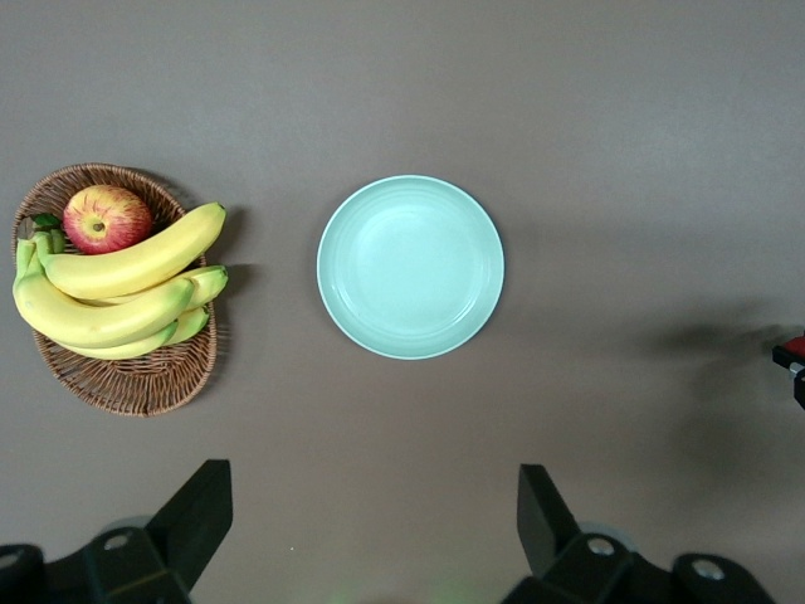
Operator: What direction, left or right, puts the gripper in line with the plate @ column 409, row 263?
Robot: right
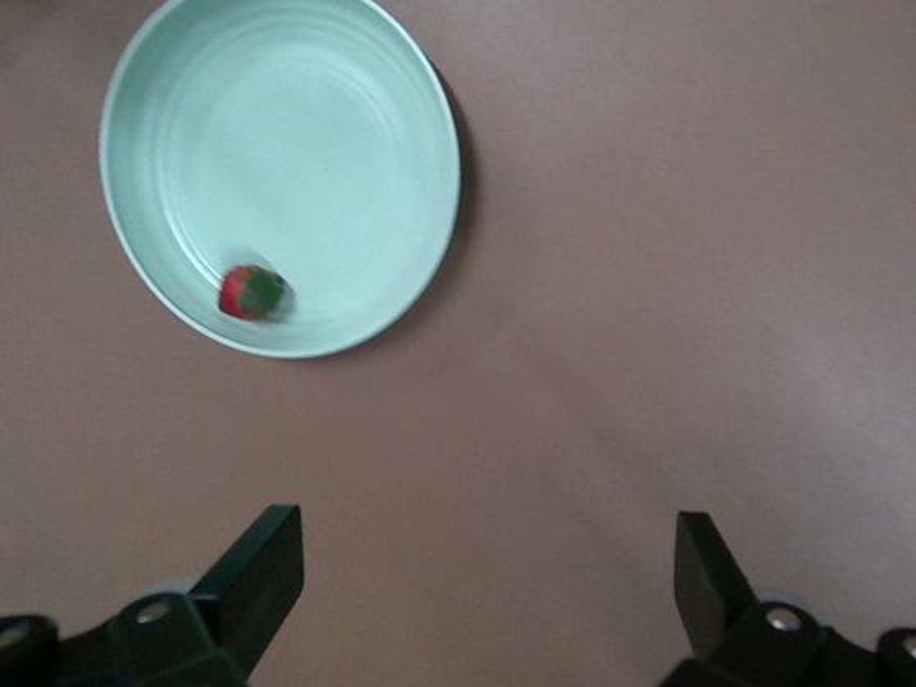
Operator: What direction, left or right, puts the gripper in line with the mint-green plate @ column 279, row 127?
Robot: left
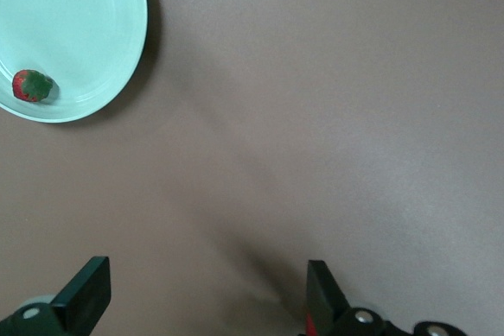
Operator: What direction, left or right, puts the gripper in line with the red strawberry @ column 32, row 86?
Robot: left
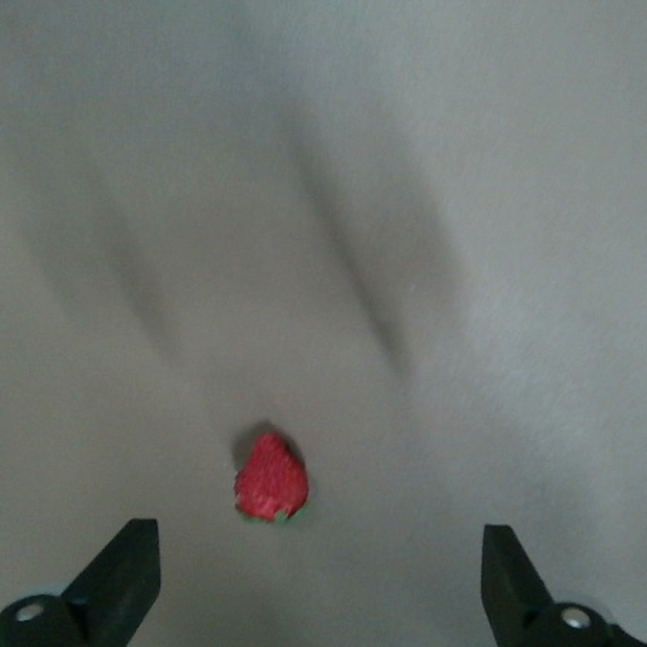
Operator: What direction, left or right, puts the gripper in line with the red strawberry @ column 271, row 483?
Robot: left
